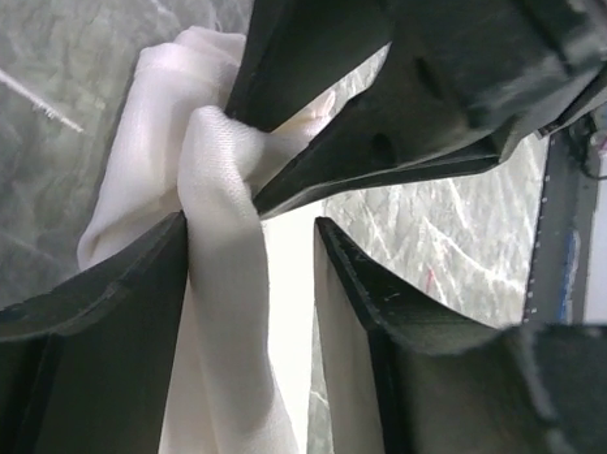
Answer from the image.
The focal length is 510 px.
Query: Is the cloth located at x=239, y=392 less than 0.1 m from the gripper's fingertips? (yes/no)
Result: Yes.
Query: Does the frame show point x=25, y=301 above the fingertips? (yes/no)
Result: No.
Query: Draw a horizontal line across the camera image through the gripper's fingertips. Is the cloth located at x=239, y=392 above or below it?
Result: Below.
